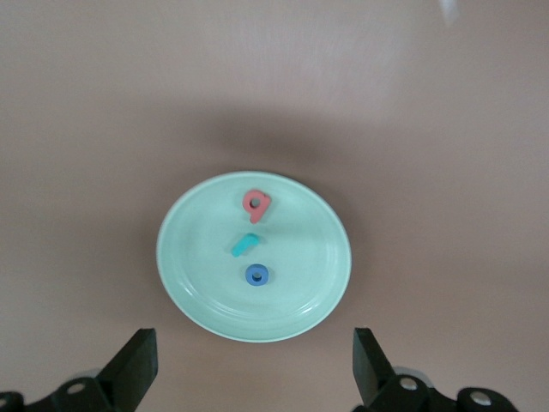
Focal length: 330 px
The along-axis distance from the fingertips to the green plate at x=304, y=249 works out to 19 cm.
Depth aside, aligning with the green plate needs a move of 4 cm right and 0 cm up.
